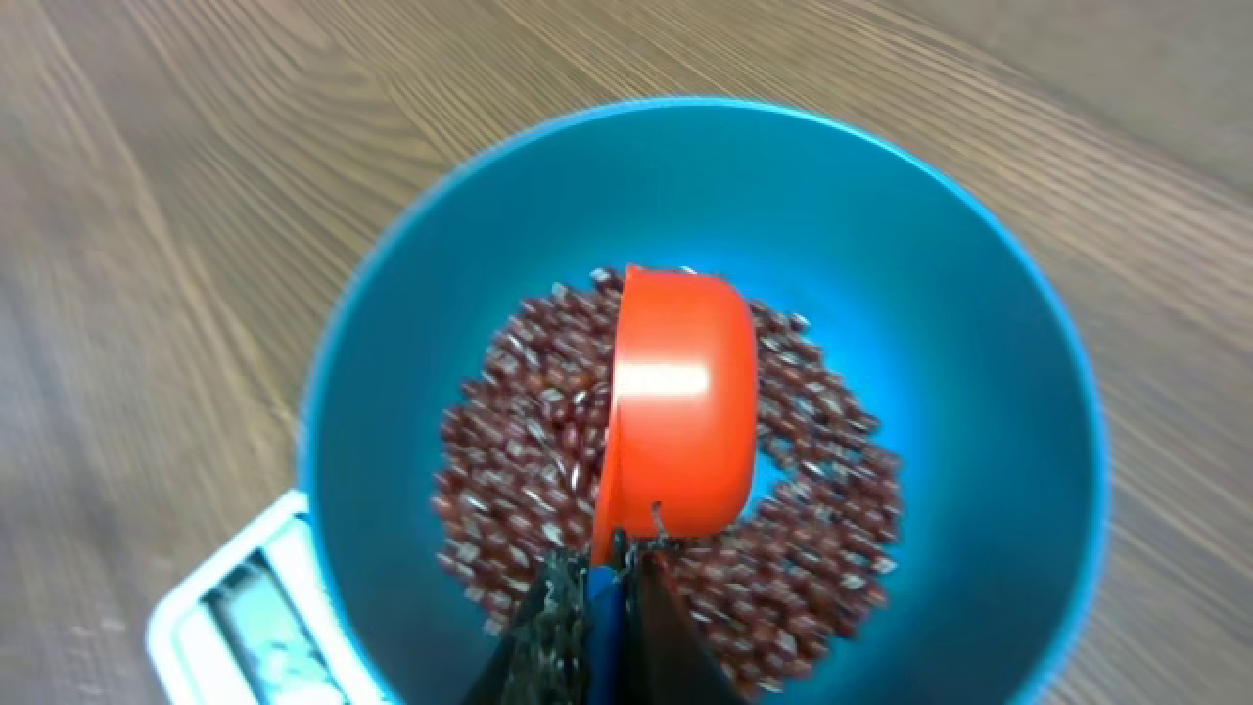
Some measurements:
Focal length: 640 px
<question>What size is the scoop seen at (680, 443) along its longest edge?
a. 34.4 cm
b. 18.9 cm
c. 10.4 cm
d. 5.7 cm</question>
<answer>d.</answer>
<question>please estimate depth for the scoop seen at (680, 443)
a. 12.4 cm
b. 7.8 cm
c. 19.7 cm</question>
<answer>a.</answer>
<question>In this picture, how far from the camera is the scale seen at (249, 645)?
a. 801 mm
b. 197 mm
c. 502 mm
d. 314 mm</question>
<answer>b.</answer>
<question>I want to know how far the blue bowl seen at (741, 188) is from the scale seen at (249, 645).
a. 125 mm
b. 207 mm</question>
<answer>b.</answer>
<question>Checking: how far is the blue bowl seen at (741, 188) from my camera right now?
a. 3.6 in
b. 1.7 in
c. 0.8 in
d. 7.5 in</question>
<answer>d.</answer>
